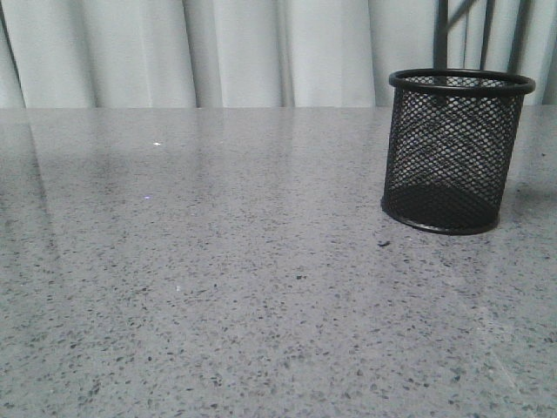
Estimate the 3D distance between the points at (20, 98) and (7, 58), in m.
0.059
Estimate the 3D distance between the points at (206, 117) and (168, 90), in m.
0.084
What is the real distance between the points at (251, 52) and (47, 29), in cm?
29.8
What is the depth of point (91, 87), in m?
0.683
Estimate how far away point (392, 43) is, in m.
0.681
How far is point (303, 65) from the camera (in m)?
0.655
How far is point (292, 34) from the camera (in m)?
0.654
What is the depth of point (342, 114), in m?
0.672
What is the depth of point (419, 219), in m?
0.291
